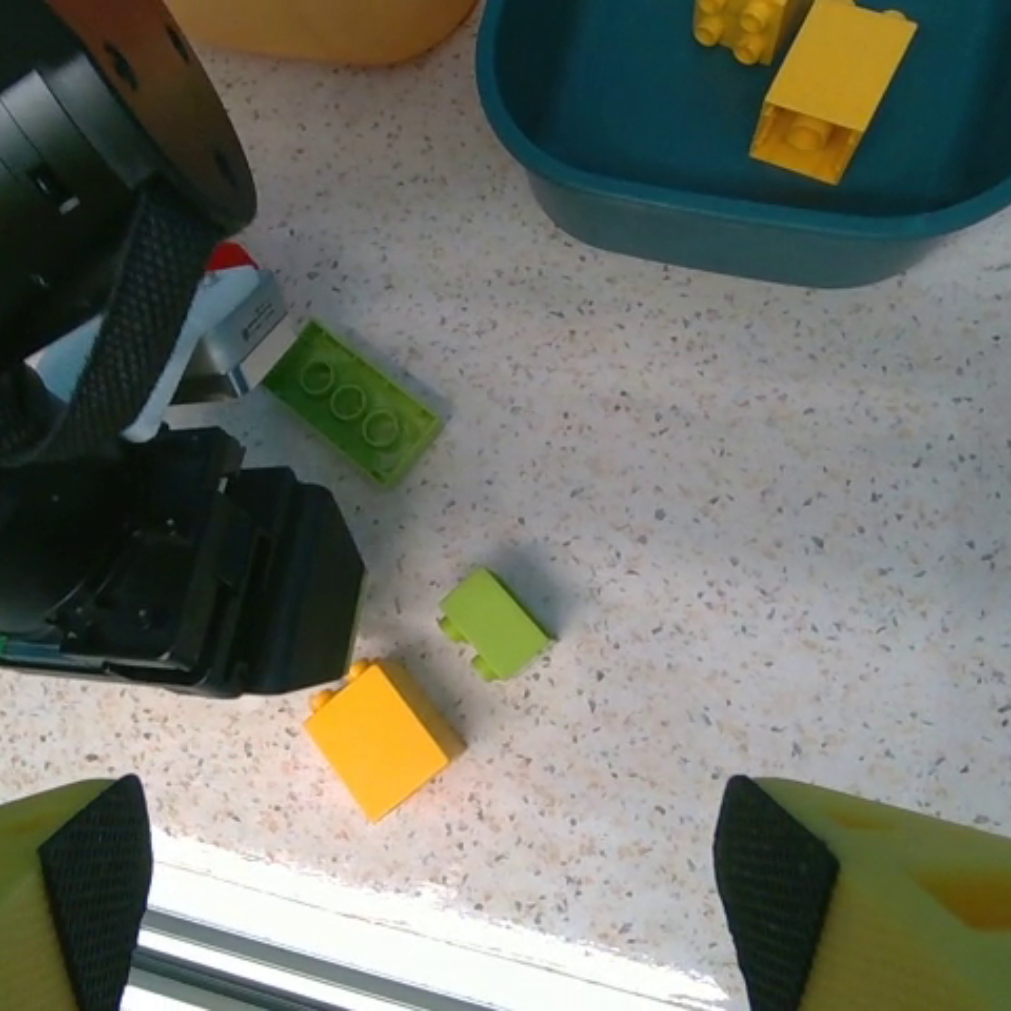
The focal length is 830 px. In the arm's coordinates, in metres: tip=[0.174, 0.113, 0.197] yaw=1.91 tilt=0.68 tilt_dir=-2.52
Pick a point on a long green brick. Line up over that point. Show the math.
Long green brick: at (357, 405)
Going straight down, the gripper lands at: (555, 720)
Gap right in the picture ≈ -0.067 m
Gap up in the picture ≈ 0.112 m
Picture right, in the arm's axes = (cos(yaw), sin(yaw)) = (cos(1.91), sin(1.91)) = (-0.333, 0.943)
Picture up, in the arm's axes = (-sin(yaw), cos(yaw)) = (-0.943, -0.333)
Move = gap right · picture right + gap up · picture up = -0.067 · (-0.333, 0.943) + 0.112 · (-0.943, -0.333) = (-0.083, -0.100) m
Target = tip + move = (0.174, 0.113) + (-0.083, -0.100) = (0.091, 0.013) m
Distance to move = √((-0.083)² + (-0.100)²) = 0.130 m
Lined up to begin with (within 0.02 m)? 0.130 ≥ 0.02, so no
